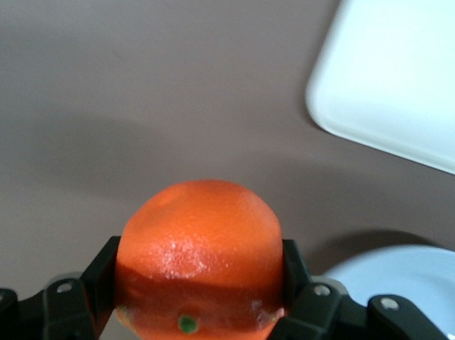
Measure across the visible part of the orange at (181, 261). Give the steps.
Real size ≈ 6.5 cm
Endpoints: (116, 261), (282, 261)
Apparent size = 282 − 116 = 166 px
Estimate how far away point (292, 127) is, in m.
0.310
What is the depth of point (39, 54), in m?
0.296
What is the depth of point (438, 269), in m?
0.320
